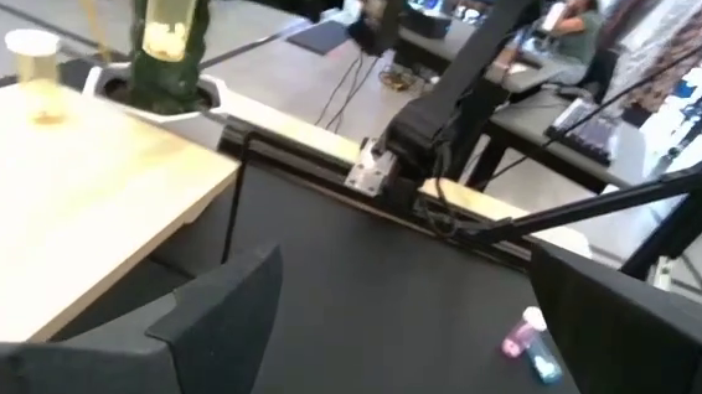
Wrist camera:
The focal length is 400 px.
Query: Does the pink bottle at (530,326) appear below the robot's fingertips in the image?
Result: yes
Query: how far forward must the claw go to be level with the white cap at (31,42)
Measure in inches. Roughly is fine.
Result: 8 inches
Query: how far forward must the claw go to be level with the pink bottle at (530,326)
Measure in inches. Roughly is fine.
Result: 10 inches
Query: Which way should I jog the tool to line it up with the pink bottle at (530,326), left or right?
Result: right
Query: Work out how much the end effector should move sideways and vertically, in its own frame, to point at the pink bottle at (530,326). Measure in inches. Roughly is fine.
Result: right 7 inches, then down 9 inches
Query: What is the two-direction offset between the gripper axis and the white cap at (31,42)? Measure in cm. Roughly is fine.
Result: left 24 centimetres, then up 6 centimetres
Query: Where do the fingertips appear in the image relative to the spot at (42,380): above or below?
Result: above
